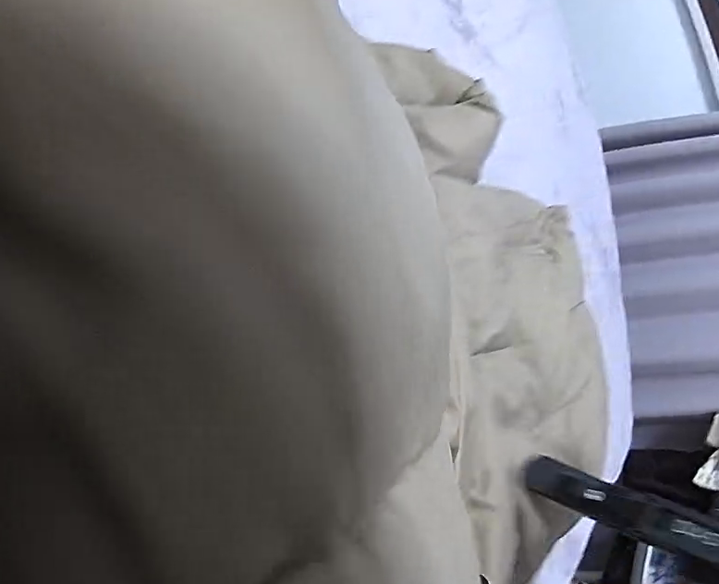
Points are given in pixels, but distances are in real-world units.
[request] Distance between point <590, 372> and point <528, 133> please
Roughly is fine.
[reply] approx. 0.33 m
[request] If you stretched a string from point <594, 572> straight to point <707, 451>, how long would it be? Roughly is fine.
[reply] approx. 0.41 m
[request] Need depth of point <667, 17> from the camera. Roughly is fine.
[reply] approx. 1.32 m
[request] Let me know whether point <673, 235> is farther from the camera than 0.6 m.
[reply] yes
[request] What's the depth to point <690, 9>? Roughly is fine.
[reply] approx. 1.26 m
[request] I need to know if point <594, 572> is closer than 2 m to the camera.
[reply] yes
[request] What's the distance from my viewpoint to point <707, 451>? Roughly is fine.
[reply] approx. 1.18 m
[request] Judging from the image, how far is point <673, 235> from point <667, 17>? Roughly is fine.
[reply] approx. 0.66 m
